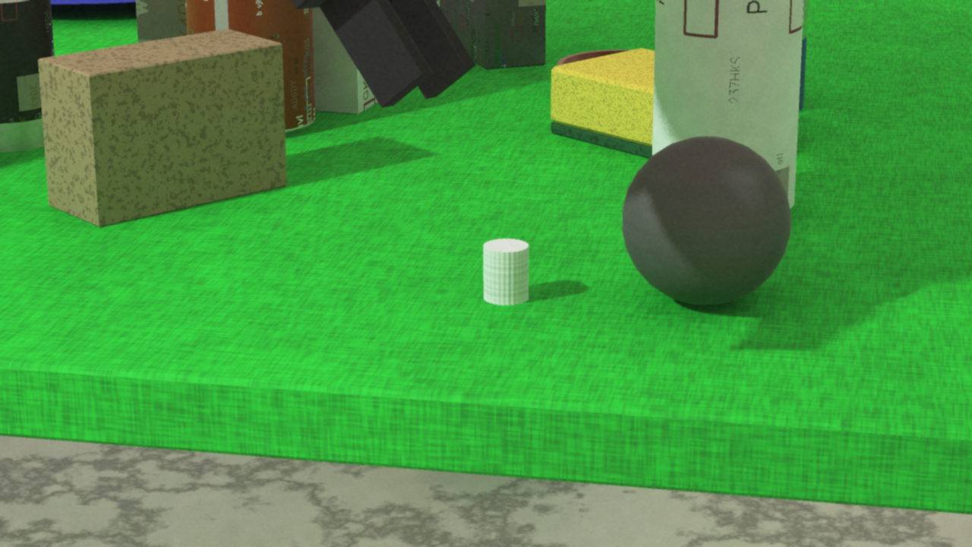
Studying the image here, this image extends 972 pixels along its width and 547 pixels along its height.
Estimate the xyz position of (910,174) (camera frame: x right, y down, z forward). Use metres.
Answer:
(0.208, -0.049, 0.980)

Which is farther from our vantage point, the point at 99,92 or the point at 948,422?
the point at 99,92

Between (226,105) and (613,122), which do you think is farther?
(613,122)

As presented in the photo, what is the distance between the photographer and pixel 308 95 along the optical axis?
3.464 ft

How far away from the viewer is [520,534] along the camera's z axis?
248.1cm

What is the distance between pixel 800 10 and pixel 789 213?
0.13 meters

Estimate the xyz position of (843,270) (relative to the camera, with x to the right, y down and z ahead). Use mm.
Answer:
(150, -1, 837)

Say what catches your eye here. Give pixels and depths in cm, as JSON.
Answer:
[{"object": "ball", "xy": [706, 220], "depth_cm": 75.8}]

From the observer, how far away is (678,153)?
2.540 feet

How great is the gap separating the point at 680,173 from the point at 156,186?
0.882 ft

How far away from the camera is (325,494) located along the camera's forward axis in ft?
8.52

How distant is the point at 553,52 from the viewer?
4.108 feet

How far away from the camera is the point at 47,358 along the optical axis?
0.74 meters

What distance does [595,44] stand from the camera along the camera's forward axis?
50.14 inches

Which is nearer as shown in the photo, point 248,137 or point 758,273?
point 758,273

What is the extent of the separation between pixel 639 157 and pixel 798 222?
5.13 inches

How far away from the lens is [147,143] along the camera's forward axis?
904mm

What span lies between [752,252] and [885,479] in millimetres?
118
